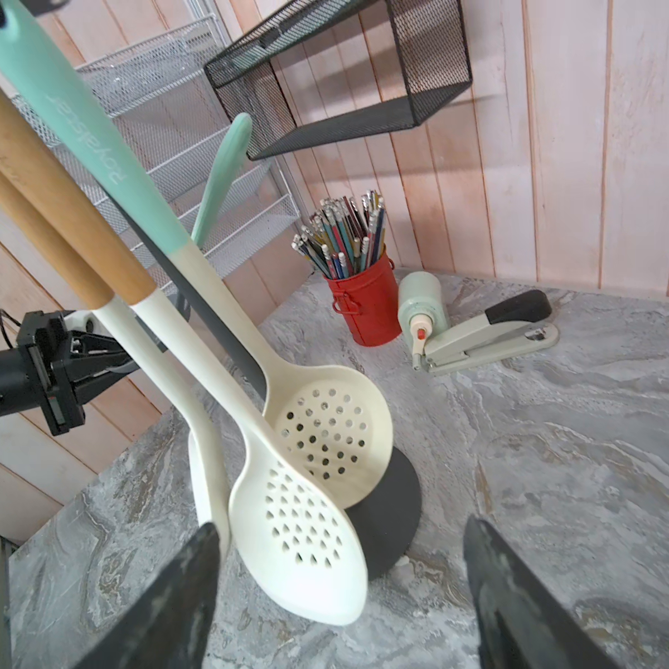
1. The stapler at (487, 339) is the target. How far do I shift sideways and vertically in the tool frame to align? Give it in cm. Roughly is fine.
16 to the right, 12 down
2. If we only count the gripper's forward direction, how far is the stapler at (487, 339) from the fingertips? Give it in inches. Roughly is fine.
13
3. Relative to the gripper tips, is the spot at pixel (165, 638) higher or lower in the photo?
lower
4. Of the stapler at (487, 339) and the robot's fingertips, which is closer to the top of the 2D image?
the stapler at (487, 339)
